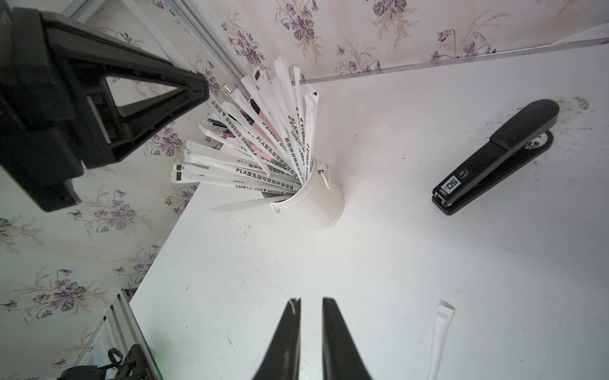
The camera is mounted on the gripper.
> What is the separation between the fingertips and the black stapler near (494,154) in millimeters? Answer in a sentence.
Measured from the fingertips, the black stapler near (494,154) is 279 millimeters away.
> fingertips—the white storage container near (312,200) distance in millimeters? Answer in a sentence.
The distance separating the white storage container near (312,200) from the fingertips is 202 millimeters.
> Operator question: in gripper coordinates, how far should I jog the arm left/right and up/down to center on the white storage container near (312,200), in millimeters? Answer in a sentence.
The alignment correction needed for the white storage container near (312,200) in gripper coordinates is 7 millimeters to the right and 57 millimeters down.
